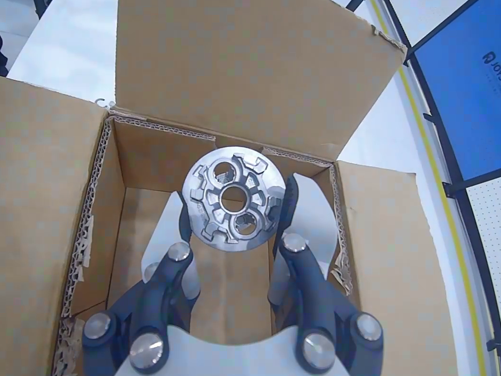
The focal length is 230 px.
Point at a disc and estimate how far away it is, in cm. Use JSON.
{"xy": [211, 192], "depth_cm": 11.6}
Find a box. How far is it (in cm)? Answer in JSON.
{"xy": [240, 50], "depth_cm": 16.6}
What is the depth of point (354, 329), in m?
0.07
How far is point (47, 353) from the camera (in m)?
0.12
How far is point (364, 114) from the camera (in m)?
0.23
